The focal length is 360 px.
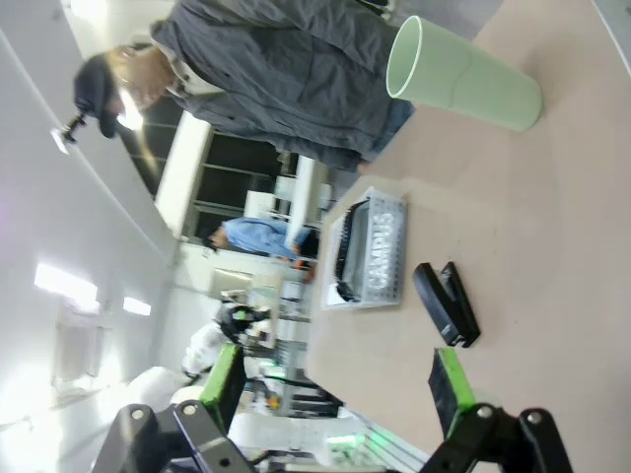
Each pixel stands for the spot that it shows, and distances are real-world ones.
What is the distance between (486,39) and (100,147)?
123.38 inches

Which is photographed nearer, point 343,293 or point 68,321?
point 343,293

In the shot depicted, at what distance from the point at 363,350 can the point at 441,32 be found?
0.619 metres

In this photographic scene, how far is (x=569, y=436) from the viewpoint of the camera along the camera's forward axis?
21.4 cm

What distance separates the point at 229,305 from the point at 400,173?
0.745 metres

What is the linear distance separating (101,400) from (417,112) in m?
3.803

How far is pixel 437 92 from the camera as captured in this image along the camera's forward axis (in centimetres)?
30.0

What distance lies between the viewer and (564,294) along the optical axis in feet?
0.861

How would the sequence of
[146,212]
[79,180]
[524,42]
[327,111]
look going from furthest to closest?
[146,212]
[79,180]
[327,111]
[524,42]

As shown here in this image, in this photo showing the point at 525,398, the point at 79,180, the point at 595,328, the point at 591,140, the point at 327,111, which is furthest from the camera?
the point at 79,180

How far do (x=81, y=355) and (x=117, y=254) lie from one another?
1.156 meters

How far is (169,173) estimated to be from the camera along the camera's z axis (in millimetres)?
4988

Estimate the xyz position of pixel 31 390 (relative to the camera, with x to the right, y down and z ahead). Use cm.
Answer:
(-203.0, 103.6, 180.4)

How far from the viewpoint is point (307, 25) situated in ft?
2.022

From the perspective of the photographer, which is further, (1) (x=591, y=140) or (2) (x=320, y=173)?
(2) (x=320, y=173)

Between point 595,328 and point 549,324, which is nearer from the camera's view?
point 595,328

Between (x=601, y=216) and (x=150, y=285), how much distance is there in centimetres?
506.1

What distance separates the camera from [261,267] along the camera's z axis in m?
5.903

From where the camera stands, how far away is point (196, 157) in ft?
16.696

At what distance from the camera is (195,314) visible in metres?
5.576

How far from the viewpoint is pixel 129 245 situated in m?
3.688

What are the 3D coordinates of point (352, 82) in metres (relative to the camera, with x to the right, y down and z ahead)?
(0.079, -0.358, 0.729)

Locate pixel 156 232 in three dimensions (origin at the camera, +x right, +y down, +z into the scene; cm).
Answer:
(-219.1, -17.7, 455.1)
